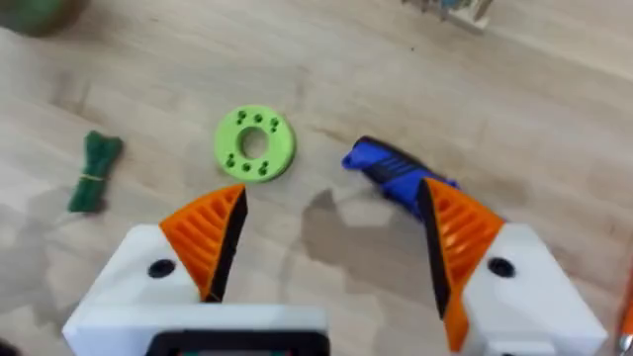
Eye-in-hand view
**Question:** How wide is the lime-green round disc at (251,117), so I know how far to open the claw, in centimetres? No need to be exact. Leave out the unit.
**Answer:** 9

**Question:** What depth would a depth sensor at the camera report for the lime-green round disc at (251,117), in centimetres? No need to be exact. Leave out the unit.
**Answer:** 41

